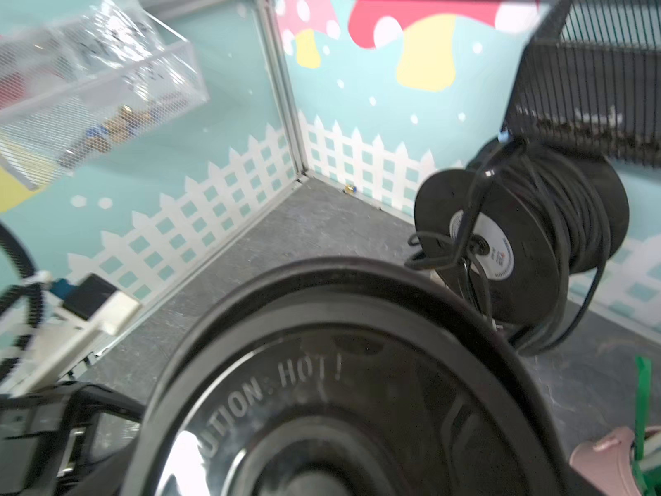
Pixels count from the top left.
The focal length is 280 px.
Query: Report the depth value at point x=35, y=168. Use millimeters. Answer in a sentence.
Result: That's 331 mm.
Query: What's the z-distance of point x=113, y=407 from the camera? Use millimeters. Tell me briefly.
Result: 227 mm from the camera.
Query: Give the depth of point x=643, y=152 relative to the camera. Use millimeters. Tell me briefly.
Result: Around 215 mm.
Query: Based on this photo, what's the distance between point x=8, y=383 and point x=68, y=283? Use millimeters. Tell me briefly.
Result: approx 72 mm
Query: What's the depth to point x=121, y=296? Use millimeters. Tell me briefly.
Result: Somewhere near 245 mm.
